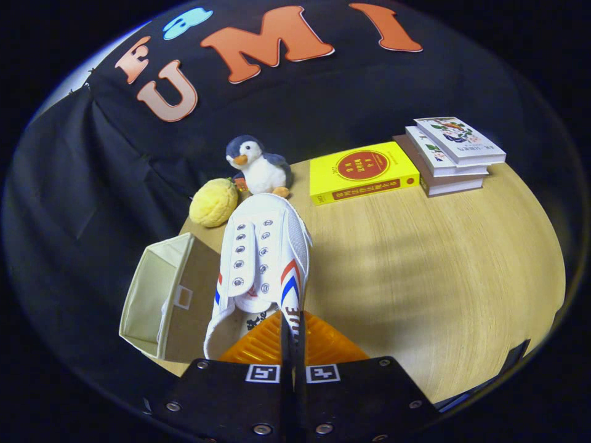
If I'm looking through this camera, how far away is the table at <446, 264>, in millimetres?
roughly 262 millimetres
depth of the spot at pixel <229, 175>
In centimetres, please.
roughly 90.8 centimetres
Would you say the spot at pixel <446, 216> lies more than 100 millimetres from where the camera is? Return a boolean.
true
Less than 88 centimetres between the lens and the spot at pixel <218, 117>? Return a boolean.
true
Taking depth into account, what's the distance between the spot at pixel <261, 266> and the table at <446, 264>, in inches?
roughly 12.0 inches
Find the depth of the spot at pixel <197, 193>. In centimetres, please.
roughly 55.3 centimetres
